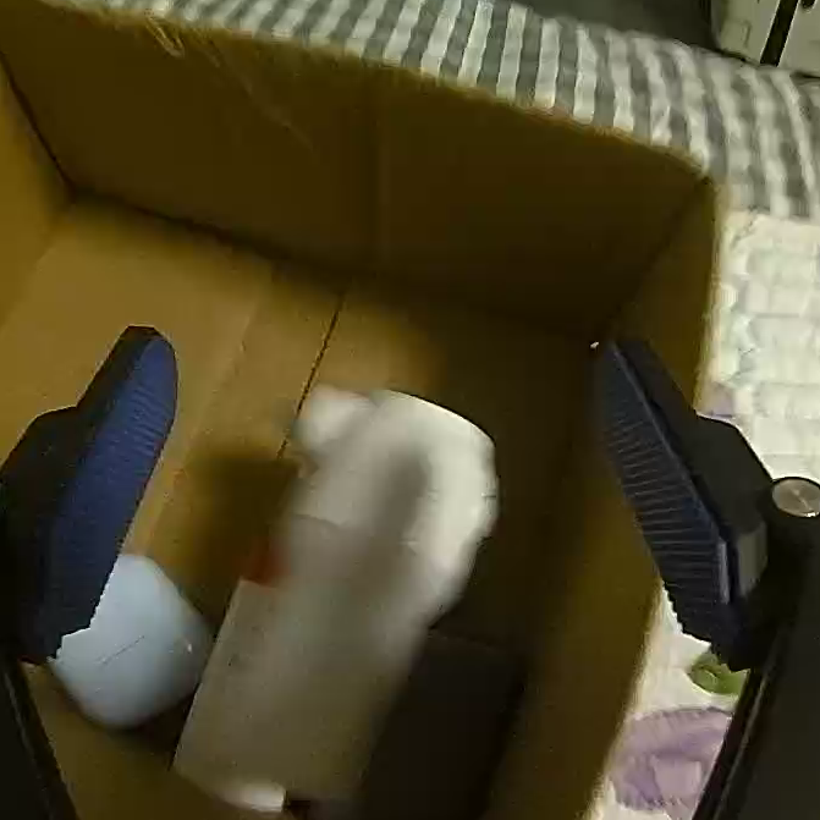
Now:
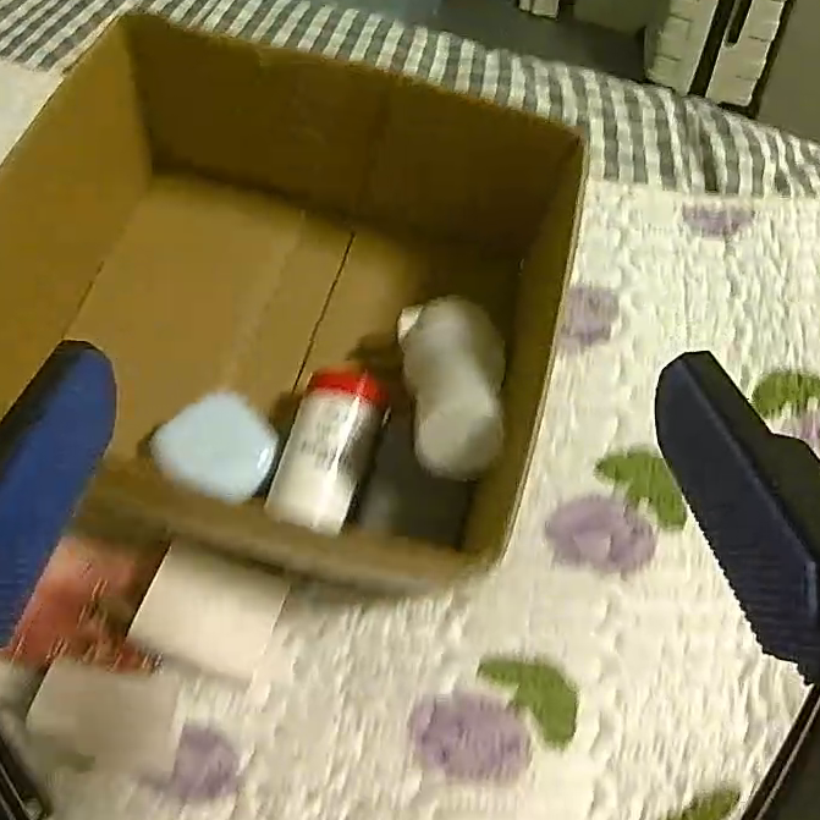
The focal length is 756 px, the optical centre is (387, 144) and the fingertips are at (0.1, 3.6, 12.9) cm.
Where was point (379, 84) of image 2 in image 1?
[354, 77]
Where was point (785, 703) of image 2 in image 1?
out of view
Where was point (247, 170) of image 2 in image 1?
[190, 206]
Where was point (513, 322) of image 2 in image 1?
[578, 434]
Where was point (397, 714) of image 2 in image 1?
out of view
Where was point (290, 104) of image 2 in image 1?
[234, 108]
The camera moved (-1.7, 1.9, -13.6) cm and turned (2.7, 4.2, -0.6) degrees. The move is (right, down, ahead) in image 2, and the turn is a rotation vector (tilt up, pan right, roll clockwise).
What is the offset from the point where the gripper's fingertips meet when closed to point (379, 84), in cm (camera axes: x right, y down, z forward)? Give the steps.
Same point in image 1: (354, 77)
Lens distortion: small
Corrected for the turn = (354, 77) rotated by (-2.7, -4.2, 0.6) degrees = (299, 112)
Parallax in x = 299 - 379 = -80 px
Pixels from centre = 299 - 387 = -88 px
Depth = (focal length · move right - pixels from centre · move ahead) / parallax = (756 · (-1.7) - (-88) · (-13.6)) / (-80) = (-1285.2 - 1196.8) / (-80) = -2482 / (-80) = 31.0 cm
Right of the camera = (x - centre x) · depth / focal length = (379 - 387) · 31.0 / 756 = -0.3 cm
Down from the camera = (y - centre y) · depth / focal length = (84 - 144) · 31.0 / 756 = -2.5 cm
From the fingertips = (right, down, depth) - fingertips = (-0.3, -2.5, 31.0) - (0.1, 3.6, 12.9) = (-0.4, -6.1, 18.1) cm
Would closing now pinch that exact spot? no
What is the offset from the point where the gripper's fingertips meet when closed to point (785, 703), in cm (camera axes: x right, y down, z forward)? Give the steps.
Same point in image 1: out of view, so can't triangulate
Depth by eye ≈ 20.8 cm
Right of the camera ≈ 15.9 cm
Down from the camera ≈ 22.4 cm
From the fingertips = (right, down, depth) - fingertips = (15.9, 22.4, 20.8) - (0.1, 3.6, 12.9) = (15.8, 18.8, 7.9) cm
Would closing now pinch that exact spot? no
